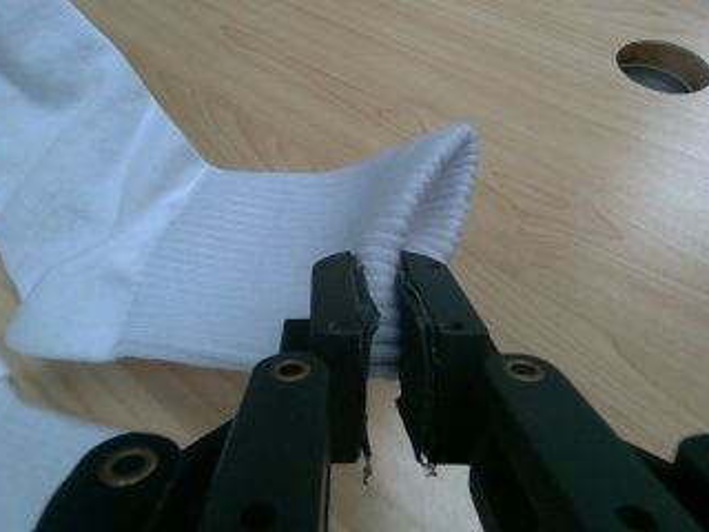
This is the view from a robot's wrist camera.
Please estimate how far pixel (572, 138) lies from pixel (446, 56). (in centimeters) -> Roughly 8.8 cm.
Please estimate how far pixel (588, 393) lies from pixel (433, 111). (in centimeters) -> Roughly 15.5 cm.
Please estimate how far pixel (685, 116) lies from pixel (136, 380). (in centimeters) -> Roughly 29.0 cm.
